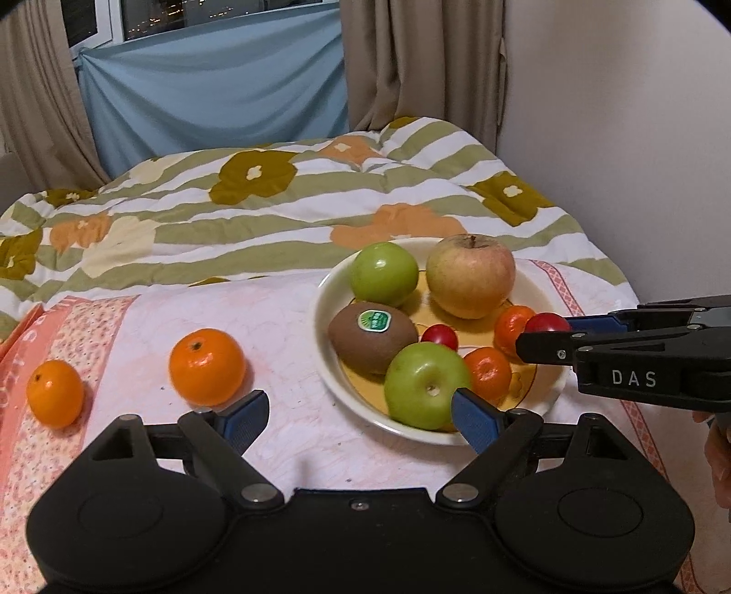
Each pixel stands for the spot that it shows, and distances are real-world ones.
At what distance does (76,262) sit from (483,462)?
1.021 meters

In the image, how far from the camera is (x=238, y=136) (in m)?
1.238

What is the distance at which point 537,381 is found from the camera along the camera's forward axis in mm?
225

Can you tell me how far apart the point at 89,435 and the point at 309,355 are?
0.676 ft

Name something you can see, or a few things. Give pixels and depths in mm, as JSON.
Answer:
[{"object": "green apple", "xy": [425, 386], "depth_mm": 183}, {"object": "pale patterned cloth", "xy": [283, 320], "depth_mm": 289}, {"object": "fuzzy brown kiwi", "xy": [373, 336], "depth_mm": 221}]

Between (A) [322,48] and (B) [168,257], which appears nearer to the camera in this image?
(B) [168,257]

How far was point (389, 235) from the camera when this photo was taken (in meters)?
0.686

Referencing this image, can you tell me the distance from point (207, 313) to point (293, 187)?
571mm

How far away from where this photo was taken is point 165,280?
64.3 cm

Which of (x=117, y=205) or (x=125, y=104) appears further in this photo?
(x=125, y=104)

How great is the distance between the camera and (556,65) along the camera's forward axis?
2.428ft

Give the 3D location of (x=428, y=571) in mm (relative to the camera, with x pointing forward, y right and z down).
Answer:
(40, 10, 37)

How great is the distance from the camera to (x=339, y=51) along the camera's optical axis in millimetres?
1066

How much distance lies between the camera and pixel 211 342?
0.220 m

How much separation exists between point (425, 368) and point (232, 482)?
0.455 ft

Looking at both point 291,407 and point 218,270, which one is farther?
point 218,270

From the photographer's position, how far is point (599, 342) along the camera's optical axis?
0.127m

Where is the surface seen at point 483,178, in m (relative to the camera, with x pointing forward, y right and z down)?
(0.866, 0.348, -0.395)
